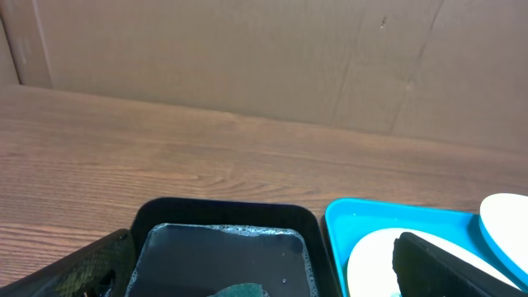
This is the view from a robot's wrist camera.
**Question:** Along the gripper's pointing direction, would the blue plate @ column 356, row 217 lie beyond a 14 cm advance? Reply YES or NO.
**Answer:** YES

**Question:** For the blue plate, what's the left/right correction for the gripper?
**Answer:** 12.4 cm to the right

